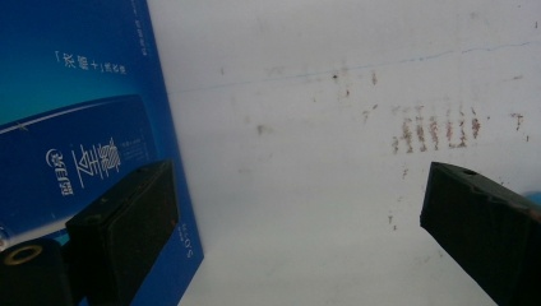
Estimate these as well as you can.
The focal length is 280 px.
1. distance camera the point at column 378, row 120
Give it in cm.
It's 23.5 cm away.
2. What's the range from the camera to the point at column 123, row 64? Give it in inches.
About 7.0 in.
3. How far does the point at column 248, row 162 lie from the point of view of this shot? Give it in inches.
The camera is 9.9 in from the point at column 248, row 162.
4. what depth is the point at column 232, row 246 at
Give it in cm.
That's 27.0 cm.
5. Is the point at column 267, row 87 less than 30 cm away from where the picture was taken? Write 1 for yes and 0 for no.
1
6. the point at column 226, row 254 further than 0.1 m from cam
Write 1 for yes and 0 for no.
1
